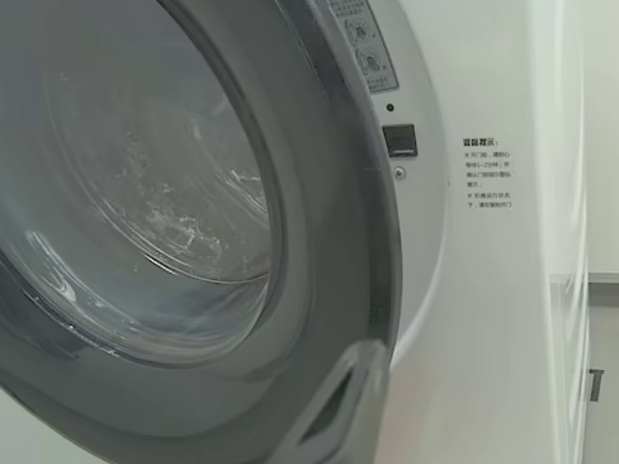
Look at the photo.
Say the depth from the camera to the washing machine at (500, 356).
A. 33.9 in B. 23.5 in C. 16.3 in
C. 16.3 in
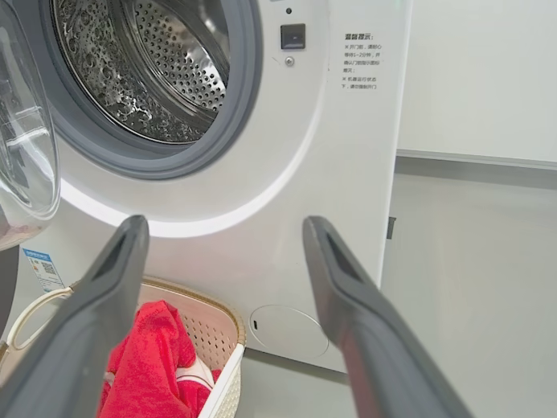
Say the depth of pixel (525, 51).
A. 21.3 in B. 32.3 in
B. 32.3 in
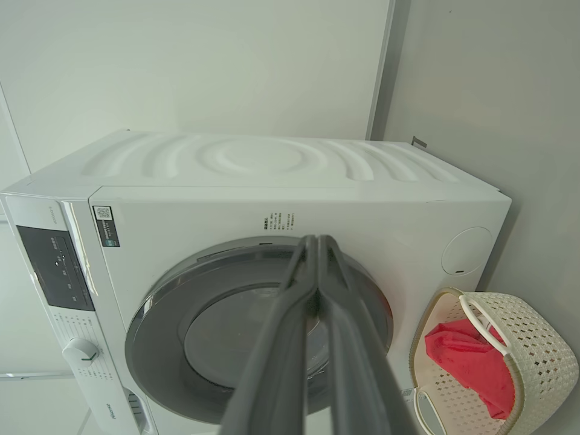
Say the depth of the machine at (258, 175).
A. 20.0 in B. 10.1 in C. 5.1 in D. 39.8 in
A. 20.0 in
